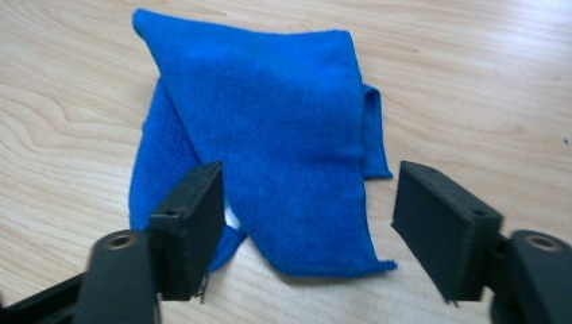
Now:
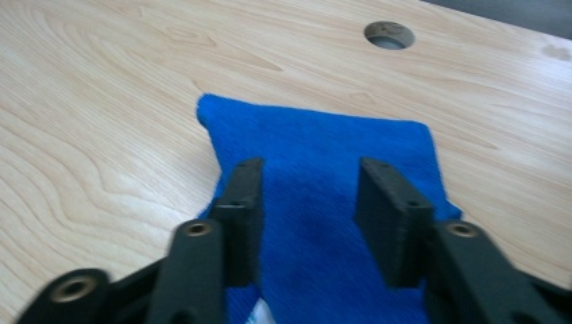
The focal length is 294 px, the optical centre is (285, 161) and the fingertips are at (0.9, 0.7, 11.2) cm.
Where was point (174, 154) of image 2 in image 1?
[130, 88]
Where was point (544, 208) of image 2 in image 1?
[458, 89]
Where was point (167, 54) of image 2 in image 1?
[121, 14]
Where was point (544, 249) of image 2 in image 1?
[454, 117]
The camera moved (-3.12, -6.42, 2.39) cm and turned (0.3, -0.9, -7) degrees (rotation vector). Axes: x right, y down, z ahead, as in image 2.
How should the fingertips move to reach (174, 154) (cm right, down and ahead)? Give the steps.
Match in image 1: (130, 88)
Lens distortion: small
Corrected for the turn = (130, 88) rotated by (-0.3, 0.9, 7) degrees = (146, 72)
Disparity in y = 72 − 154 = -82 px
Pixels from centre = 72 − 161 = -89 px
Depth = (focal length × move down − pixels from centre × move ahead) ÷ disparity = (294 × (-6.42) − (-89) × 2.39) ÷ (-82) = (-1887.48 − (-212.71)) ÷ (-82) = -1674.77 ÷ (-82) = 20.4 cm
Right of the camera = (x − centre x) × depth ÷ focal length = (174 − 285) × 20.4 ÷ 294 = -7.7 cm
Down from the camera = (y − centre y) × depth ÷ focal length = (154 − 161) × 20.4 ÷ 294 = -0.5 cm
Offset = (right, down, depth) − fingertips = (-7.7, -0.5, 20.4) − (0.9, 0.7, 11.2) = (-8.6, -1.2, 9.2) cm
Is that point where the fingertips would close? no
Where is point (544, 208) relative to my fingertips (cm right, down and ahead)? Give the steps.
Match in image 1: (458, 89)
Lens distortion: small
Corrected for the turn = (458, 89) rotated by (-0.3, 0.9, 7) degrees = (472, 112)
Disparity in y = 112 − 208 = -96 px
Pixels from centre = 112 − 161 = -49 px
Depth = (focal length × move down − pixels from centre × move ahead) ÷ disparity = (294 × (-6.42) − (-49) × 2.39) ÷ (-96) = (-1887.48 − (-117.11)) ÷ (-96) = -1770.37 ÷ (-96) = 18.4 cm
Right of the camera ≈ 16.4 cm
Down from the camera ≈ 3.0 cm
Offset = (right, down, depth) − fingertips = (16.4, 3.0, 18.4) − (0.9, 0.7, 11.2) = (15.5, 2.3, 7.2) cm
Is that point where the fingertips would close? no
